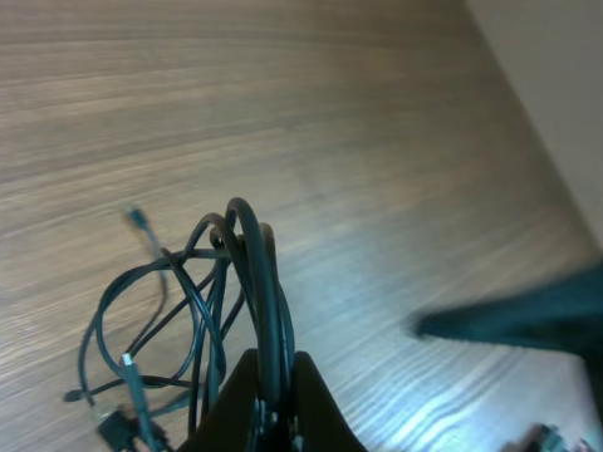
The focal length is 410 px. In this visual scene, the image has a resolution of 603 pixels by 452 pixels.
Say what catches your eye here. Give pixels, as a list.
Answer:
- cables (255, 283)

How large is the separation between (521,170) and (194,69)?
1.969 ft

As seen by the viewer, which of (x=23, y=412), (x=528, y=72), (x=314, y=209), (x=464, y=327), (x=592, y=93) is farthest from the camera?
(x=528, y=72)

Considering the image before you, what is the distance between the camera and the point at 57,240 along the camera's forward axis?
0.34 metres

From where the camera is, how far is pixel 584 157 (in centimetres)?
79.0

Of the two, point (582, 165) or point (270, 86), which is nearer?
point (270, 86)

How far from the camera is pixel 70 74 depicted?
390 mm

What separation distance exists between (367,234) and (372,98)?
0.721 ft

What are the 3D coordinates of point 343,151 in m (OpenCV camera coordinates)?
(0.055, -0.099, 0.545)

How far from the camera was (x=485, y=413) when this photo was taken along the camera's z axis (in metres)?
0.52

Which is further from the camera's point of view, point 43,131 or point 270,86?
point 270,86

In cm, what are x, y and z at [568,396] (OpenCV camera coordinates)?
(39.2, 25.1, 61.6)

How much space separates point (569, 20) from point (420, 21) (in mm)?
264

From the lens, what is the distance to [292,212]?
471mm

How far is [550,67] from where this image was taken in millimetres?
791

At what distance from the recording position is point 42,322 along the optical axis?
315 millimetres

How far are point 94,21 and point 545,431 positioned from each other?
752mm

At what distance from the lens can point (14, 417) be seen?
0.29m
